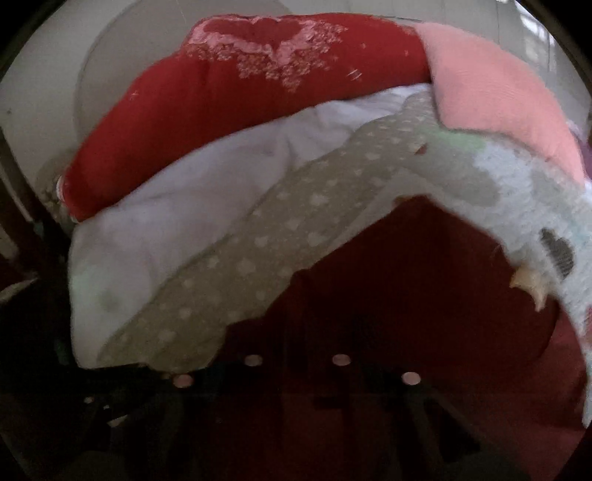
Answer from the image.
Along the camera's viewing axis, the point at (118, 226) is 25.9 centimetres out.
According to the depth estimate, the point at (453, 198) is 18.8 centimetres from the camera.
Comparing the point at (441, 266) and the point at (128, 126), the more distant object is the point at (128, 126).
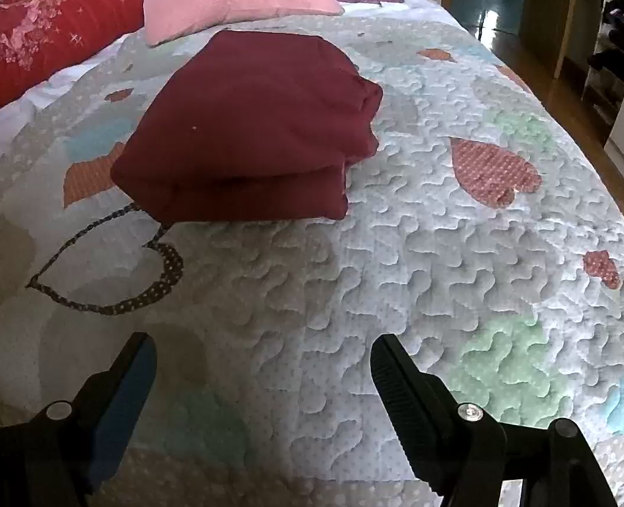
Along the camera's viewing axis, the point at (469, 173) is 28.5 centimetres out.
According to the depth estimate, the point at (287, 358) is 18.7 centimetres from the camera.
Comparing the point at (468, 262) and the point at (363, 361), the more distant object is the point at (468, 262).
